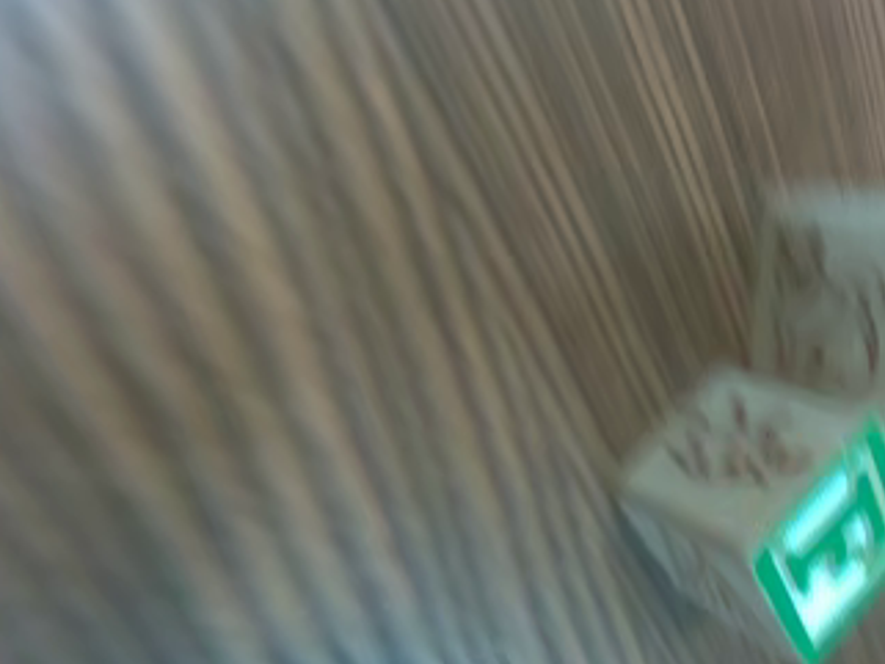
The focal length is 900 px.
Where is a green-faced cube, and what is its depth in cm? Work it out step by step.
Location: (762, 494)
Edge pixels: (671, 415), (881, 588)
Size in the image = √((881 - 671)² + (588 - 415)²) = 272 px
True size ≈ 4.2 cm
Distance = focal length · true size / size in the image = 900 · 4.2 / 272 = 13.9 cm
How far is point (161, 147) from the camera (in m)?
0.096
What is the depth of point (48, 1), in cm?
8.7
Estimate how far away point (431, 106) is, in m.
0.112
